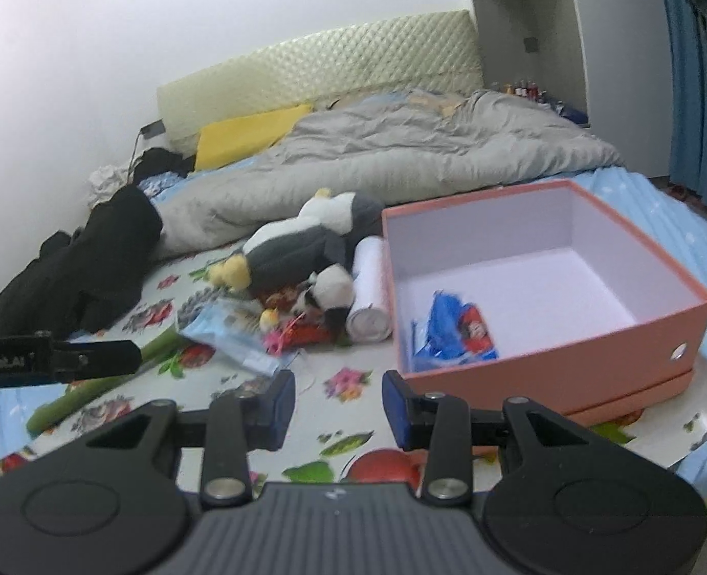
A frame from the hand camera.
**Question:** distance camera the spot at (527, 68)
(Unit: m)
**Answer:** It's roughly 1.77 m from the lens.

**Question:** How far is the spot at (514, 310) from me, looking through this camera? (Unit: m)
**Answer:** It's 0.47 m away.

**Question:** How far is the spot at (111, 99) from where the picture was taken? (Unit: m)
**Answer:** Looks like 1.78 m.

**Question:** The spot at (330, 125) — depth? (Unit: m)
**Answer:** Somewhere near 1.18 m.

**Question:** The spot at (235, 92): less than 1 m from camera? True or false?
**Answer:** false

